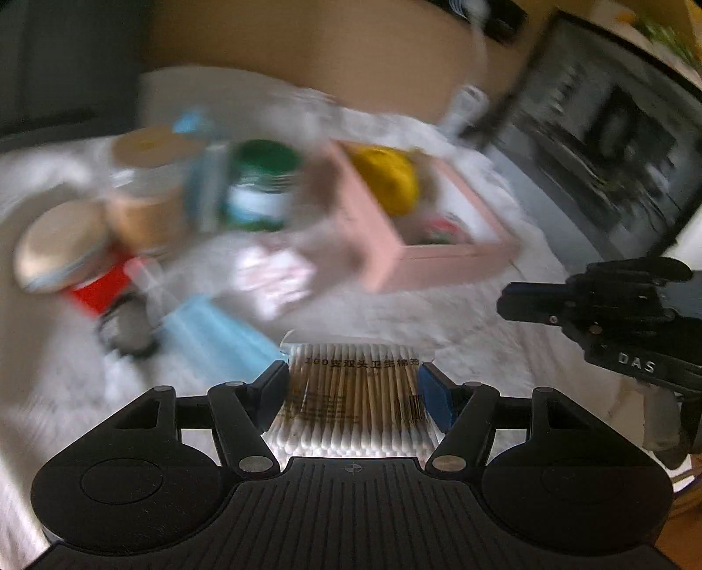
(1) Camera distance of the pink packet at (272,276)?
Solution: approximately 9.4 inches
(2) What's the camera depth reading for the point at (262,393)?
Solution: approximately 4.0 inches
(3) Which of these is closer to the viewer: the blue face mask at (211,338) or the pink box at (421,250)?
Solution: the blue face mask
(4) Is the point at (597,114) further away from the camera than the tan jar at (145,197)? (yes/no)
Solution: yes
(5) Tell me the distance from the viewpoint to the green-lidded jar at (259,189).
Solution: approximately 10.6 inches
